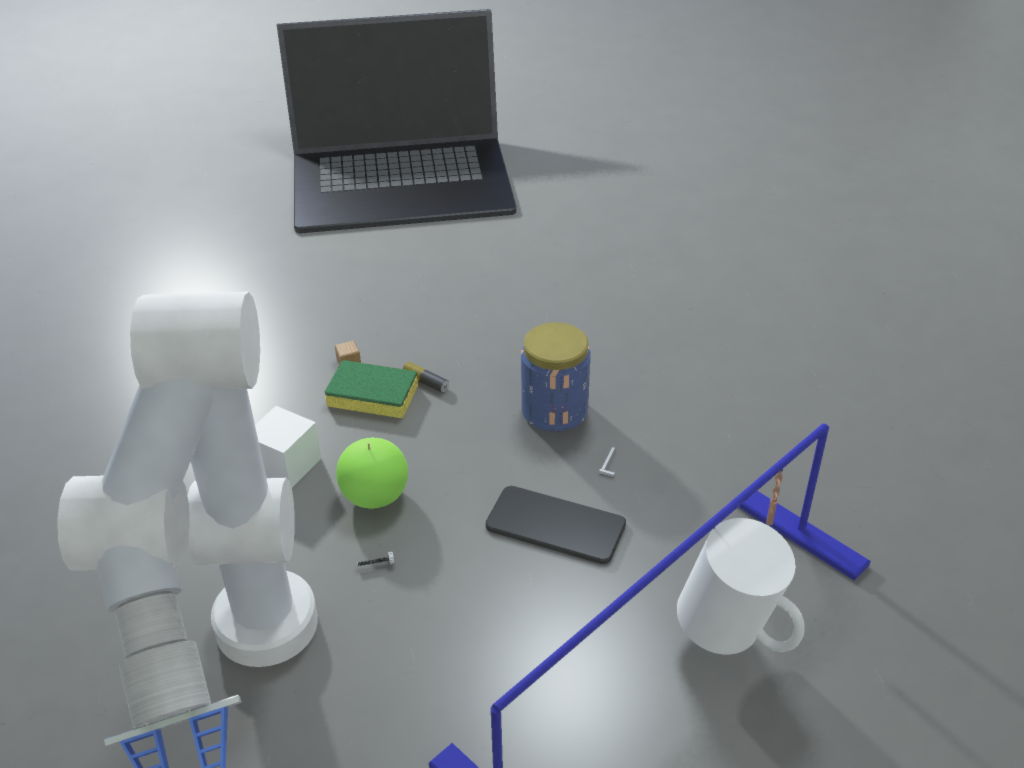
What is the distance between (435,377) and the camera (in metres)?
1.480

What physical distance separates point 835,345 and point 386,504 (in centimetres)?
66.0

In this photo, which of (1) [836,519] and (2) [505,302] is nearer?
(1) [836,519]

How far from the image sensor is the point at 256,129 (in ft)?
6.670

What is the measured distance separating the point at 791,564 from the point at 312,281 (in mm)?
881

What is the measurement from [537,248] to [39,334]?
72.6 cm

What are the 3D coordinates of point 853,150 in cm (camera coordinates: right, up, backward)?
(58.5, 40.0, -195.2)

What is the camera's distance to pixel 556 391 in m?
1.375

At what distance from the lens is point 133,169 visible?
1931mm

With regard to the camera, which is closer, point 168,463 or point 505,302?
point 168,463

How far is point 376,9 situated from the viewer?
7.978 ft

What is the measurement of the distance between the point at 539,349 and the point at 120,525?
576 mm

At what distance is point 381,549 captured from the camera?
50.49 inches

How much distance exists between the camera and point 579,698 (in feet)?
3.713

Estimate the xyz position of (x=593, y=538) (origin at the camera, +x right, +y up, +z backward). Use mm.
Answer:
(92, -174, -1280)

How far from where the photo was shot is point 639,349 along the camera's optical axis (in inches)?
60.95
